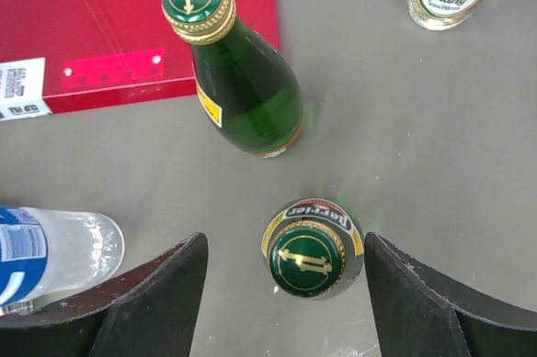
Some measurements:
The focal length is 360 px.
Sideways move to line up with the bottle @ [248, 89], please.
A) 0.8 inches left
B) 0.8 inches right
A)

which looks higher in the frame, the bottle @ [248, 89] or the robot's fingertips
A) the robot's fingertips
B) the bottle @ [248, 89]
B)

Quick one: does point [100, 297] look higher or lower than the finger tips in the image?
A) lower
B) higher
A)

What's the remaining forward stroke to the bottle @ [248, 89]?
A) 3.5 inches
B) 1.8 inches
A)

